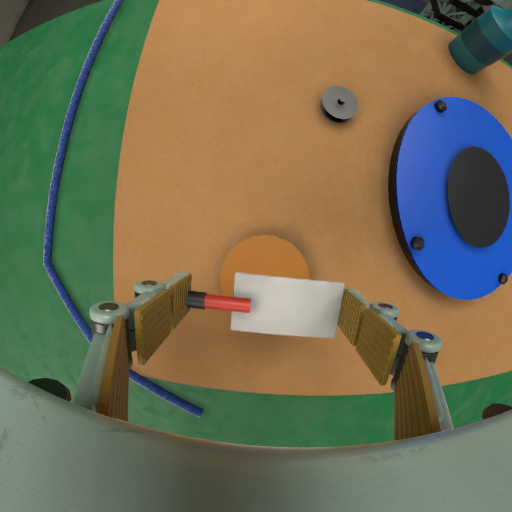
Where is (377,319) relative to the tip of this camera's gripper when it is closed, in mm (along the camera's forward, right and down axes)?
(-53, 64, -1)

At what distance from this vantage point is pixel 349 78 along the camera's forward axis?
0.883 ft

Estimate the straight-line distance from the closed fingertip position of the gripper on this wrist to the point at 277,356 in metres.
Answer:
0.15

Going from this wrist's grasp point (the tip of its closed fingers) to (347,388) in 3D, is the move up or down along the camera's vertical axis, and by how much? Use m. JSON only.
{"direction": "down", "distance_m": 0.149}

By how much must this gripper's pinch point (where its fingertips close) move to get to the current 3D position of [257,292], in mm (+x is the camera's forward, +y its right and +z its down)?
(13, -7, -10)

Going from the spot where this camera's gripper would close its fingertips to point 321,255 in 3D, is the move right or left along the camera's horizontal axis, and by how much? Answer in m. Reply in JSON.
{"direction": "right", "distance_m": 0.068}

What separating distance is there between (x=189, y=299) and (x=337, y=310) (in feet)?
0.40

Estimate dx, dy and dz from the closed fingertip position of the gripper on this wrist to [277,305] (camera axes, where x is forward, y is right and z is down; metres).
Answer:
(0.014, 0.009, 0.001)

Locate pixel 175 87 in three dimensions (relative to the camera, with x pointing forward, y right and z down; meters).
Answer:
(0.276, -0.101, -0.211)

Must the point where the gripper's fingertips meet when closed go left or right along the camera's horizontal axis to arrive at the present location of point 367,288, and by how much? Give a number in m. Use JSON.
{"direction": "right", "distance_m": 0.130}

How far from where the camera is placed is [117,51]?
26.8 centimetres

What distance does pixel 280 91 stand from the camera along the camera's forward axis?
0.902 ft

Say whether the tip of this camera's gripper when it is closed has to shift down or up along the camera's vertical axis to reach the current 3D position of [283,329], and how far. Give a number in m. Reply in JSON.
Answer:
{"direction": "down", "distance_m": 0.022}

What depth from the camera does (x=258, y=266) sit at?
0.29 meters

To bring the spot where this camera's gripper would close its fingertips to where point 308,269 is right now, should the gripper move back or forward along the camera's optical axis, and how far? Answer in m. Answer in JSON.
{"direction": "forward", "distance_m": 0.108}

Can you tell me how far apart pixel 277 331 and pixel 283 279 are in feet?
0.15

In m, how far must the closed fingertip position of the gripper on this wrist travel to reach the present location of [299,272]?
0.11

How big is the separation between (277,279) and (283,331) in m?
0.04

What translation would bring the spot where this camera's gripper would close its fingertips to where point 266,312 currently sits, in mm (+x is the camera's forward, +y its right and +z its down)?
(15, 1, 7)

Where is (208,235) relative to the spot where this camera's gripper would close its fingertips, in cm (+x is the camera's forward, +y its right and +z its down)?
(10.5, -6.3, -6.2)
